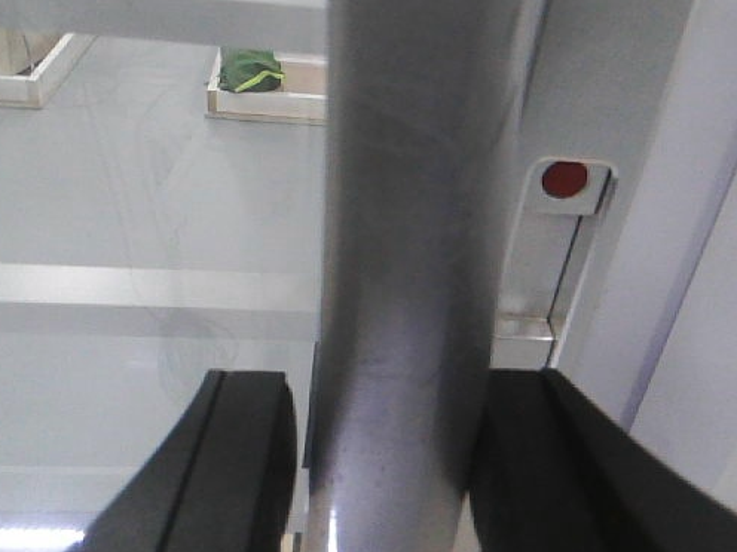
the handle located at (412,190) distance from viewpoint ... 8.3 cm
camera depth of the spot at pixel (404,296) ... 9.1 cm
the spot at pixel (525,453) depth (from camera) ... 9.5 cm
